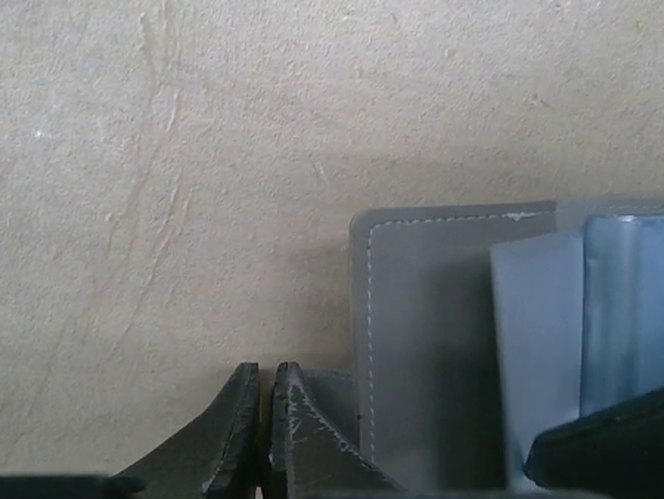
Find the distance between the point at (154, 399) and the camera. (in centimetres) No need to be exact.
=> 15 centimetres
From where the camera is, is the point at (179, 107) the more distant one compared to the point at (235, 418)?
=> Yes
Looking at this photo, what's the depth of the point at (202, 226)? (in centimetres) No need to be exact.
=> 15 centimetres
Is the separation between the point at (226, 232) and the camera under 40 centimetres?
=> Yes
How far off is the point at (539, 226) from the point at (258, 6)? (in centimetres) No need to be exact.
=> 9 centimetres
In this image, is the point at (539, 226) over 30 centimetres away from the camera?
=> No
